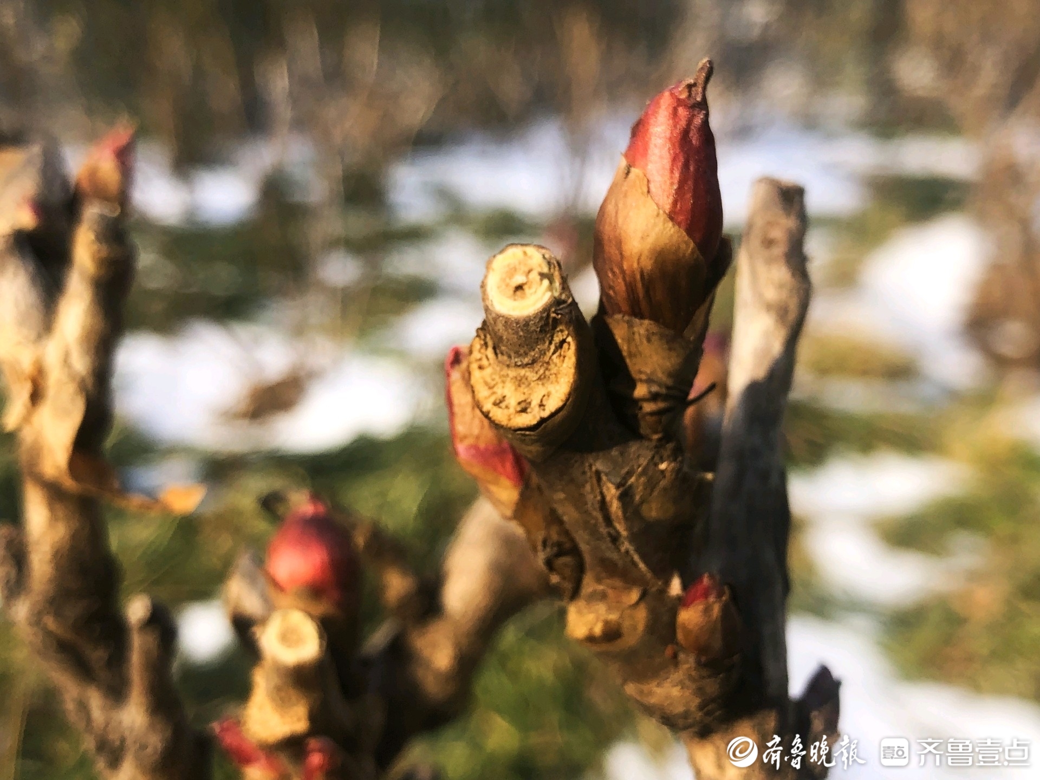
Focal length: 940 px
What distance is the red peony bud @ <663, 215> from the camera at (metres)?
0.084 metres
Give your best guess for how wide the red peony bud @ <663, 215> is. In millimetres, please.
11 millimetres
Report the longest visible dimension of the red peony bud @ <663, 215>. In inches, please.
0.9 inches
